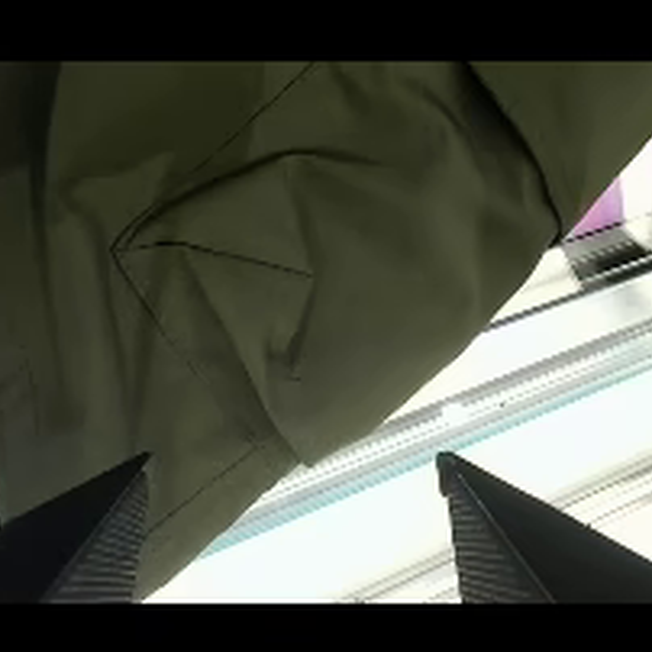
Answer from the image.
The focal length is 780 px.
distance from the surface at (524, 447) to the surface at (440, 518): 0.06 m.
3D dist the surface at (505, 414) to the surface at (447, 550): 0.07 m.
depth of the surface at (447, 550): 0.38 m.
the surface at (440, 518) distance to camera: 0.38 m.
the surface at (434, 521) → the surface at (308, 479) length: 0.07 m.
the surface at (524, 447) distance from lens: 0.39 m.
